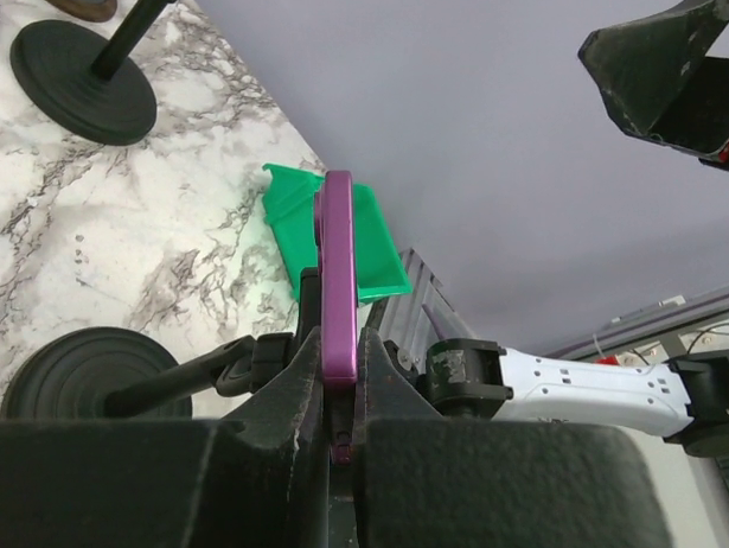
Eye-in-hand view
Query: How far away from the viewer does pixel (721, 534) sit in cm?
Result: 173.7
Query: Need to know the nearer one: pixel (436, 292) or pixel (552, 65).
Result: pixel (552, 65)
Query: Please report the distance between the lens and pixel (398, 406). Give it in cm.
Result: 8.4
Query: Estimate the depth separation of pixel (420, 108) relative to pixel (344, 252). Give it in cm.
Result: 51.4
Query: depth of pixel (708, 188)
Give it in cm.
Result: 59.3
